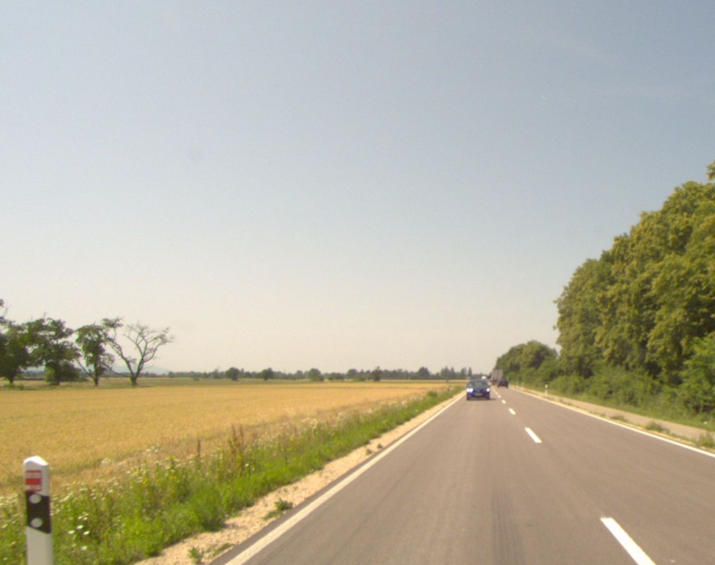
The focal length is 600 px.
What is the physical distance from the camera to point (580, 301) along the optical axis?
6327 cm

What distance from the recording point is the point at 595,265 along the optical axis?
6338 centimetres

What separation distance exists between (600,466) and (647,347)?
2903cm

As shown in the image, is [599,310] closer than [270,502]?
No

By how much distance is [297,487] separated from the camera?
1001 cm

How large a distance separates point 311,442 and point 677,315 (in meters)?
20.9

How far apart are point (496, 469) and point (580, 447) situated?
148 inches

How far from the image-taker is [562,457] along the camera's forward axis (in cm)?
1138

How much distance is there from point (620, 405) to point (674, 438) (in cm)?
1806

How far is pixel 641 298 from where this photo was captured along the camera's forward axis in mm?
34858

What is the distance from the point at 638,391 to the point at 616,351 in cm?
719

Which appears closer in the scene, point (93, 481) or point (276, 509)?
point (276, 509)

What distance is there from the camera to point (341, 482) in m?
10.1

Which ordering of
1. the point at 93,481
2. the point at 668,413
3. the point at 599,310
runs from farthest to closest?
1. the point at 599,310
2. the point at 668,413
3. the point at 93,481

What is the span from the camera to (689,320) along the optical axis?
27505mm

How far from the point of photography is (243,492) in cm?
895

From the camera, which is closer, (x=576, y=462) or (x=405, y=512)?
(x=405, y=512)

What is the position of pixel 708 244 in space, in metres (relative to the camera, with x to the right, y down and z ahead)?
(18.18, -2.19, 28.59)

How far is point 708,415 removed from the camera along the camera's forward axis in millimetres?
23103

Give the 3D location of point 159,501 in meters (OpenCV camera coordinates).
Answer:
(-2.65, 3.07, 8.67)

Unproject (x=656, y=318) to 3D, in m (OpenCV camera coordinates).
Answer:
(18.32, 1.94, 33.76)

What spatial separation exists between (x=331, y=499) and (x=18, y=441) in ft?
45.5

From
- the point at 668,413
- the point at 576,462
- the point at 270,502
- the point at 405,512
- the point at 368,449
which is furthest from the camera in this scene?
the point at 668,413
